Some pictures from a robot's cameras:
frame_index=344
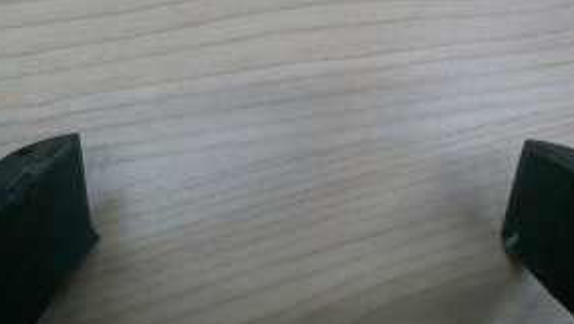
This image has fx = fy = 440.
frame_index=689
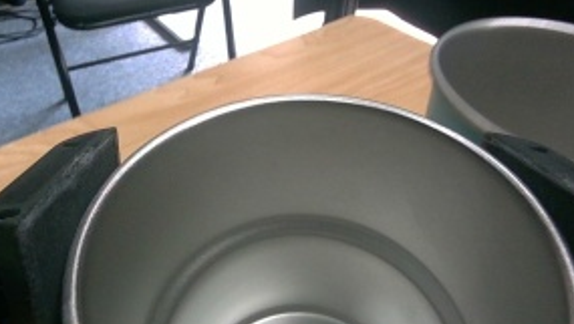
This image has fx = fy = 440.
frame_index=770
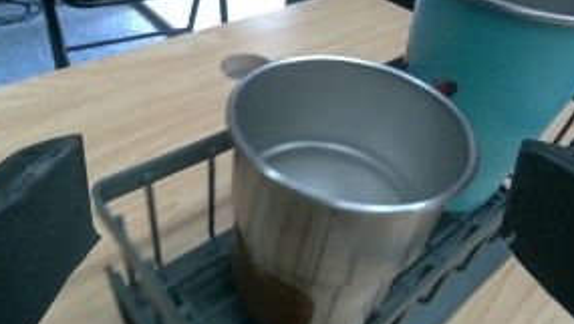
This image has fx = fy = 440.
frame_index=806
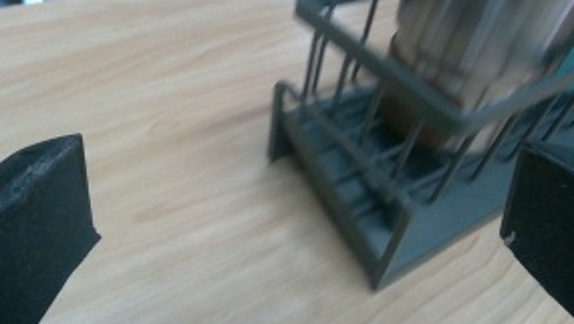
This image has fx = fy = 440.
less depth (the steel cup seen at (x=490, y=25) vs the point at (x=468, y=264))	The steel cup seen at (x=490, y=25)
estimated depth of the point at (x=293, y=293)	7.8 inches
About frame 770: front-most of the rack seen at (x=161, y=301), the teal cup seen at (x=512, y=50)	The rack
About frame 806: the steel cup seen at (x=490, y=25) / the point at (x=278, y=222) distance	5.1 inches
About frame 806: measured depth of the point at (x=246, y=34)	13.7 inches
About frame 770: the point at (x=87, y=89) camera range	13.6 inches
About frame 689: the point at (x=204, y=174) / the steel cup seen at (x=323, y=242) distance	1.2 inches
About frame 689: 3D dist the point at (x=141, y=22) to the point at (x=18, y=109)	23.9 inches
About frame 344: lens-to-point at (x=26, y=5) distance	4.5 inches
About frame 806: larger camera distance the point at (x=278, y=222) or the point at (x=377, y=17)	The point at (x=377, y=17)
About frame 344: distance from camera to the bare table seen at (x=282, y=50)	4.6 inches
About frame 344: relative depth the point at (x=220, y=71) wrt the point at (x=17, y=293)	1.9 inches
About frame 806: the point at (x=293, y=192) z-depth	9.4 inches
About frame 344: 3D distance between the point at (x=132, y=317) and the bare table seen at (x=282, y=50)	2.9 inches
